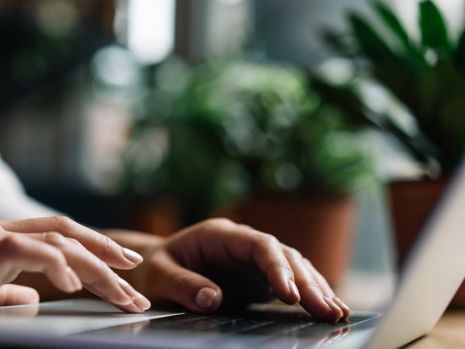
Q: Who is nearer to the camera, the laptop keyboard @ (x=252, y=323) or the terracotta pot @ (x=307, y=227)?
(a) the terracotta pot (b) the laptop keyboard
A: (b) the laptop keyboard
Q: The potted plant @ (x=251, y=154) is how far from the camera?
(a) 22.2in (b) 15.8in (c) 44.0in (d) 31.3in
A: (c) 44.0in
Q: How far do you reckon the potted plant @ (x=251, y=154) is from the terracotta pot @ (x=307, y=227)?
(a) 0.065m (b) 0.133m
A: (b) 0.133m
